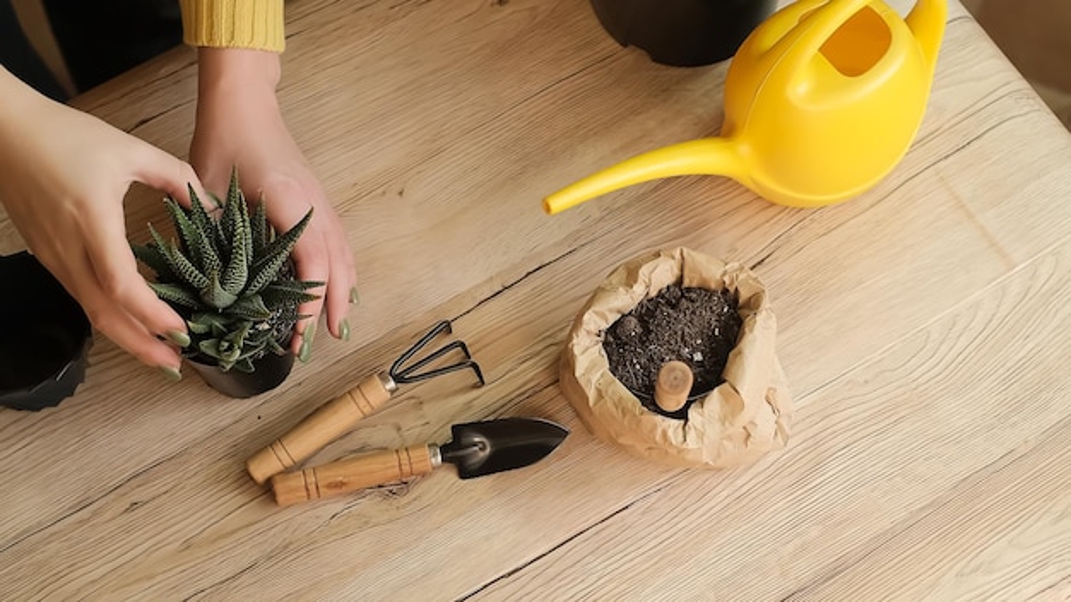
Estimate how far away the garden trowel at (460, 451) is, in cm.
81.0
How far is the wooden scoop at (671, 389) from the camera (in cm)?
70.9
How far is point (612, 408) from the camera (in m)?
0.777
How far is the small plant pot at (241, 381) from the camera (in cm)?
81.0
